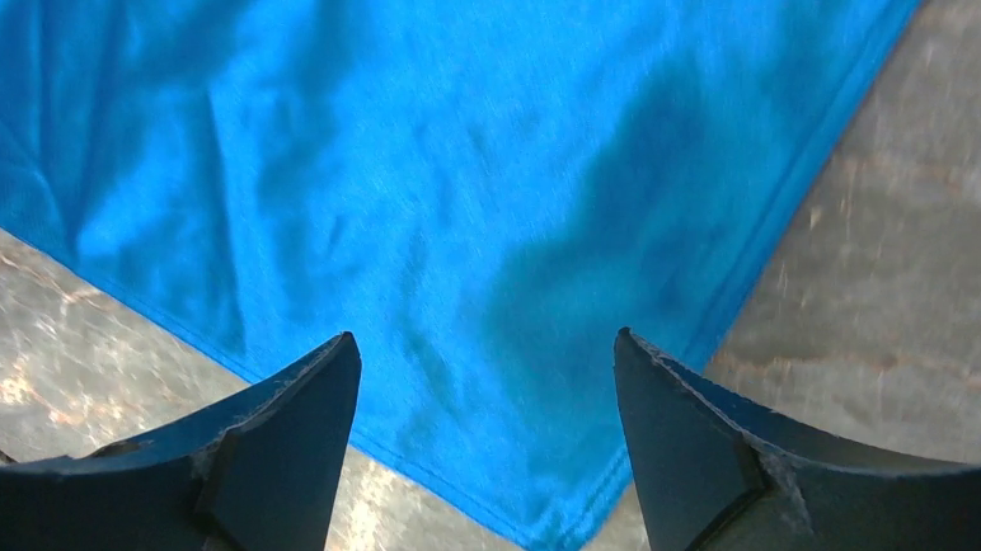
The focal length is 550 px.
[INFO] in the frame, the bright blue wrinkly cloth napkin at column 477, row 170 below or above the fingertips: above
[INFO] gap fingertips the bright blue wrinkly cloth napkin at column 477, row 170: 0.058 m
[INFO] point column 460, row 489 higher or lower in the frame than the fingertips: lower
